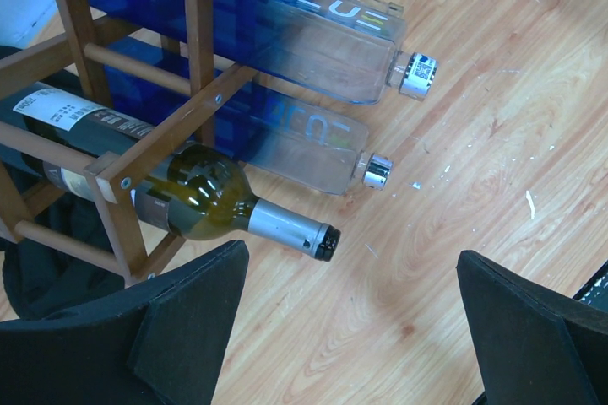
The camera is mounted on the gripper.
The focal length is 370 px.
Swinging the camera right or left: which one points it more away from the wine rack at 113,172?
right
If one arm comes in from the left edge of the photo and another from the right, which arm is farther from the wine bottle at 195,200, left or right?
right
